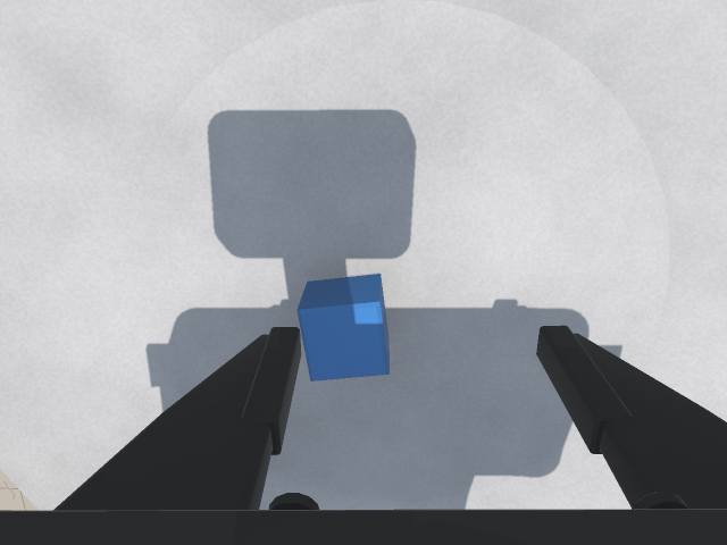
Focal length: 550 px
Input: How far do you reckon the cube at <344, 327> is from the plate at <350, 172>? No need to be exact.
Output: Roughly 4 cm in a straight line.
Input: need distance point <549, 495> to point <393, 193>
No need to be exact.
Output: Around 10 cm, point to point.
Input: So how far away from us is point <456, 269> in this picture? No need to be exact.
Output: 13 cm from the camera.
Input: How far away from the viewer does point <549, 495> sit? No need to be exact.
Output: Approximately 15 cm.
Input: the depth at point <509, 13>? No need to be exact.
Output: 11 cm, roughly.
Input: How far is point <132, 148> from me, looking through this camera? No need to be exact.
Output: 12 cm, roughly.
